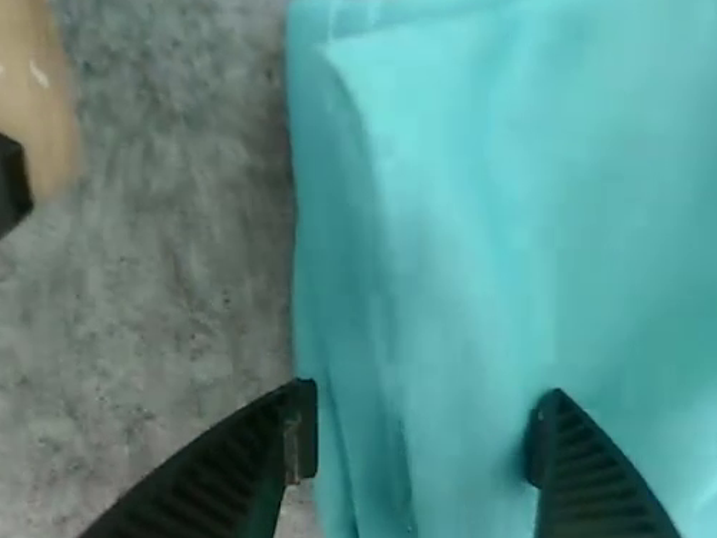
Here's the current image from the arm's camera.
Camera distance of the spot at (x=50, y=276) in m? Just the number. 0.119
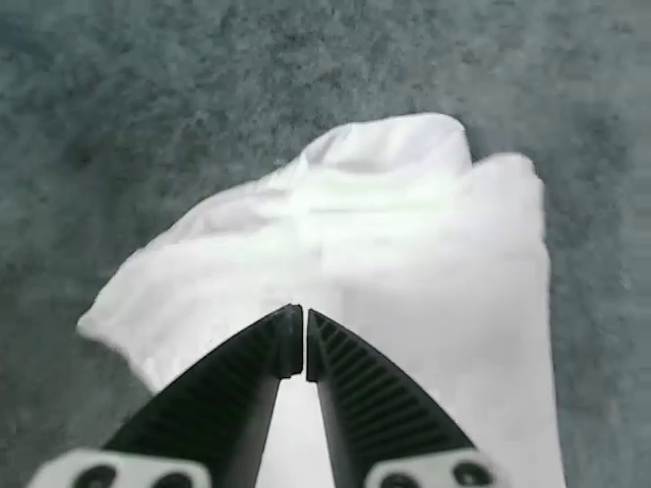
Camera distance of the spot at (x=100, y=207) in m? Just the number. 0.167
